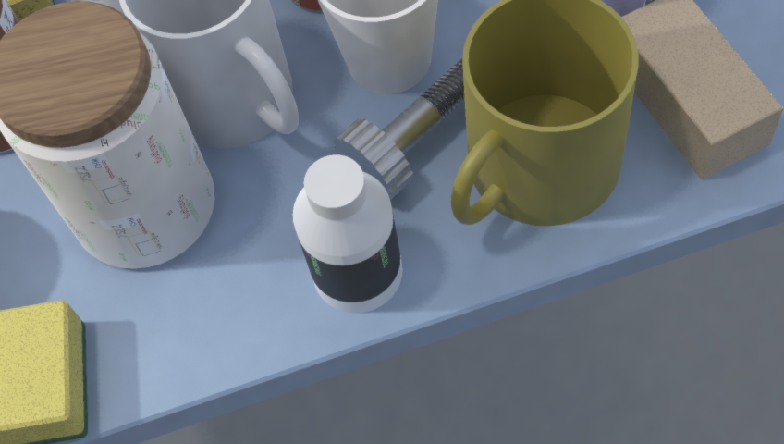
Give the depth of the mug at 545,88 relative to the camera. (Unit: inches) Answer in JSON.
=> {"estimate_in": 28.2}
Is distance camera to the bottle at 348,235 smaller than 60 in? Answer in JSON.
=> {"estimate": true}
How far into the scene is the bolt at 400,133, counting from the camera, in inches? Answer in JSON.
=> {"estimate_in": 27.0}
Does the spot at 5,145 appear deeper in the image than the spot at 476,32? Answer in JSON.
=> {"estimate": true}
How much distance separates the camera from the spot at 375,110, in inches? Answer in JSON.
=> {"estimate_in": 28.8}
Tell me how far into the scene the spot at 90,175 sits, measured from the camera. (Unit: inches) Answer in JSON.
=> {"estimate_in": 23.4}
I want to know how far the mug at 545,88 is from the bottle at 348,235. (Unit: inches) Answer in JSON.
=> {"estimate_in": 7.3}
